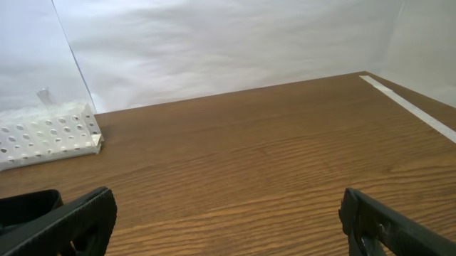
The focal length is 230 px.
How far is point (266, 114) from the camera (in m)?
0.527
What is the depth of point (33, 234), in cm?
6.1
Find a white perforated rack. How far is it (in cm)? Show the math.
Location: (51, 134)
Endpoints: (43, 108), (52, 159)
Apparent span = sqrt((52 - 43)^2 + (159 - 108)^2) = 52 px
Physical span: about 9.9 cm
Distance from the camera = focal length * physical span / apparent span = 230 * 9.9 / 52 = 43.8 cm
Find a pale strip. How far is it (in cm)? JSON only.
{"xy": [420, 114], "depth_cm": 47.5}
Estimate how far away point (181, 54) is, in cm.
57.5
